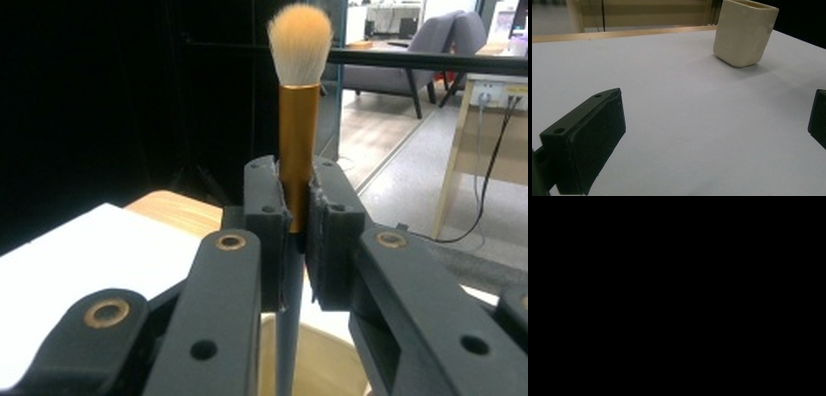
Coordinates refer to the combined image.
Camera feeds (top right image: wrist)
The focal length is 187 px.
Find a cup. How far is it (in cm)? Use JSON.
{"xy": [744, 31], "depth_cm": 31.2}
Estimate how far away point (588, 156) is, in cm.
6.4
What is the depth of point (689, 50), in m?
0.393
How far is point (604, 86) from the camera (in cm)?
24.4
